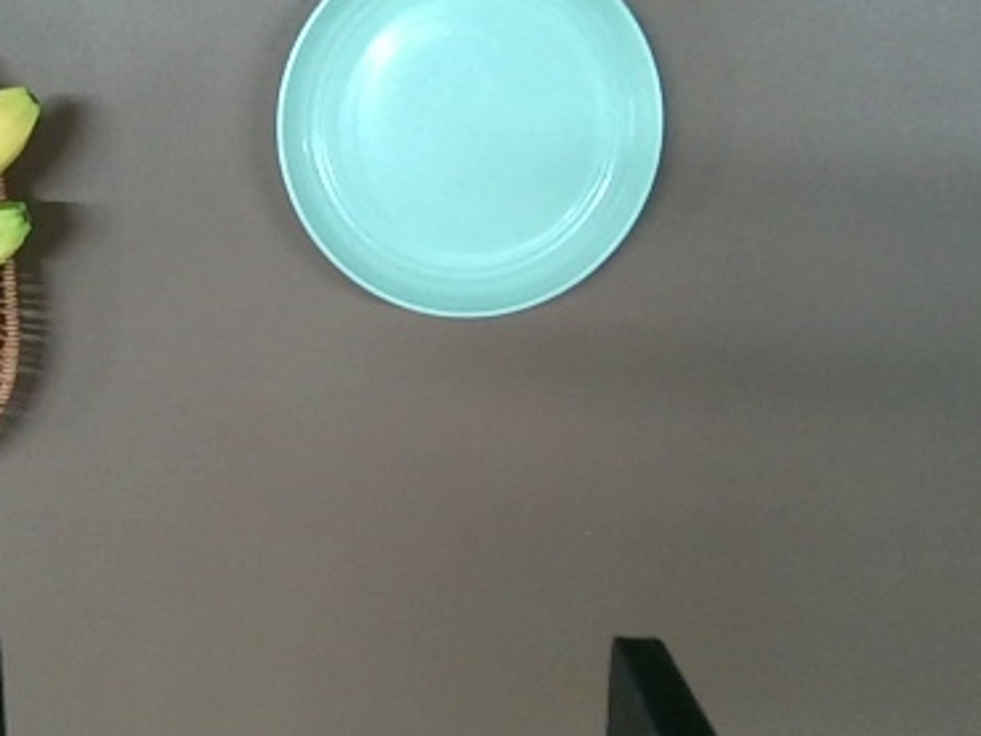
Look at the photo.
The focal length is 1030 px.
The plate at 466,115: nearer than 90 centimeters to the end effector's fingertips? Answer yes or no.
Yes.
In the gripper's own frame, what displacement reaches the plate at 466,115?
Right by 6.0 centimeters, up by 13.0 centimeters, forward by 40.0 centimeters.
